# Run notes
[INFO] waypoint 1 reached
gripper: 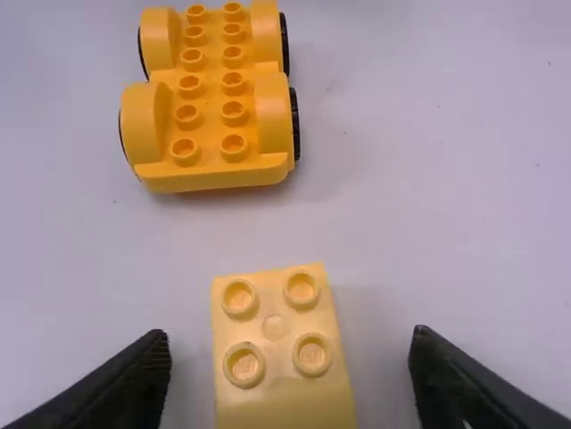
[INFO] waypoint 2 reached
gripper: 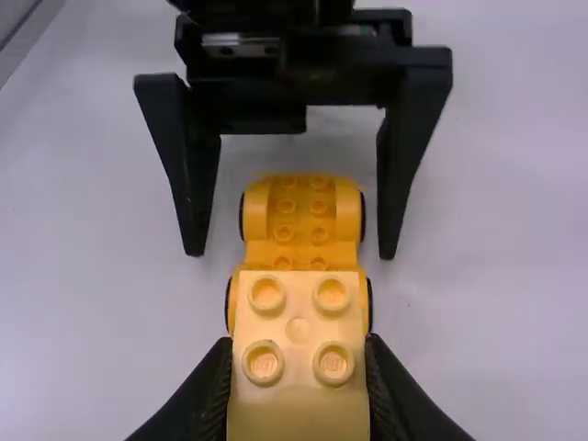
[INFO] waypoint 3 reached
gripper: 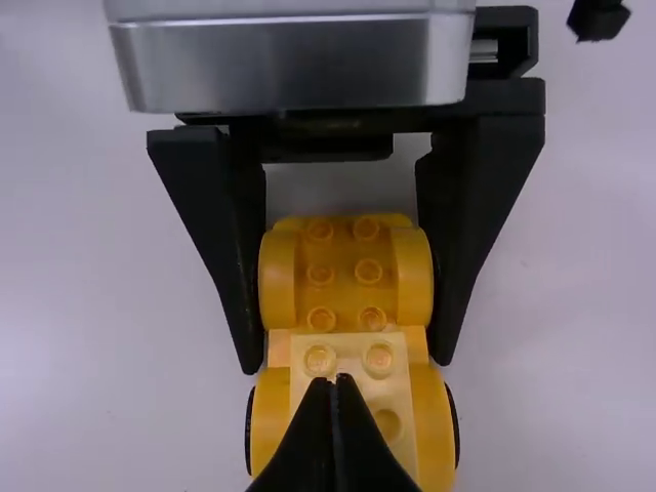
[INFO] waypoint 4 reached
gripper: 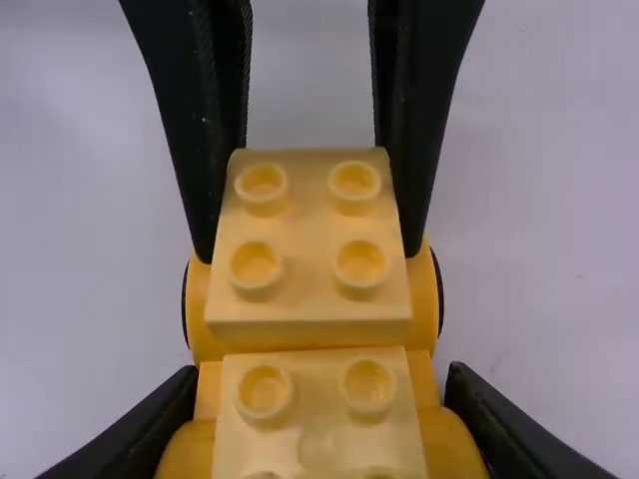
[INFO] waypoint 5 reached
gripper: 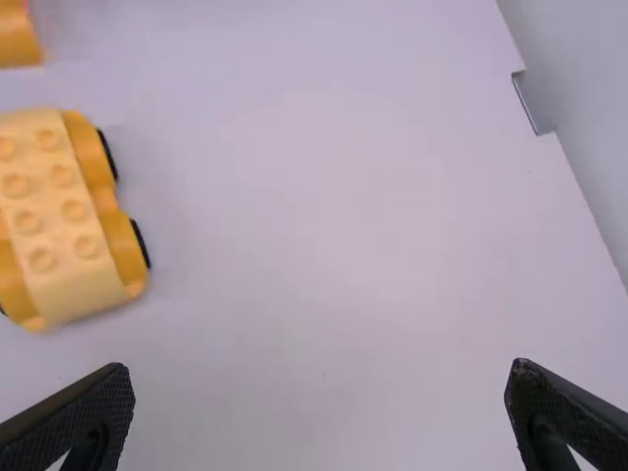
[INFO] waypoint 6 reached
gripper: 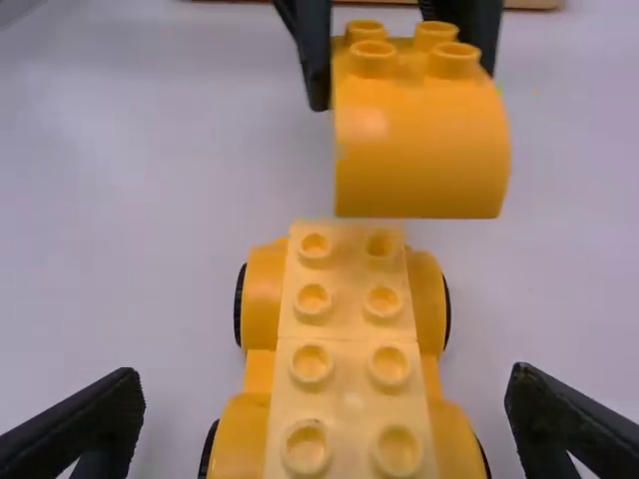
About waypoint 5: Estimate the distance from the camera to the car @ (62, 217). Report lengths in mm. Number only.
157
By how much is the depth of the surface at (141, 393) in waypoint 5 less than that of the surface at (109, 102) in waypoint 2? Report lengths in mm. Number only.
84
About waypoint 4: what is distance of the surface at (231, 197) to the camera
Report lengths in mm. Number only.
74
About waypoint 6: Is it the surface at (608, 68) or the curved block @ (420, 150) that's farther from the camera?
surface at (608, 68)
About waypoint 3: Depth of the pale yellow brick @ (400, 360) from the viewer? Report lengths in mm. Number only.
114
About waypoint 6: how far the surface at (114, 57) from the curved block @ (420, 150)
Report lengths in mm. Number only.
291
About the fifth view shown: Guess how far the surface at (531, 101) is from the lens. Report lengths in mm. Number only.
381
